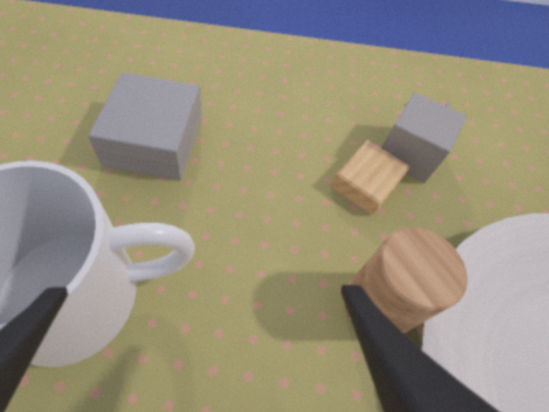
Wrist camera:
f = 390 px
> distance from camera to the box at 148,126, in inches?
9.5 inches
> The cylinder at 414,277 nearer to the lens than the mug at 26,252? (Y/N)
Y
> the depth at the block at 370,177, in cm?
26.4 centimetres
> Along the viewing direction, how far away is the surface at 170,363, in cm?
20.8 centimetres
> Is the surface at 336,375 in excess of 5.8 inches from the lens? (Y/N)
Y
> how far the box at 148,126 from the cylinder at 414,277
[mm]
176 millimetres
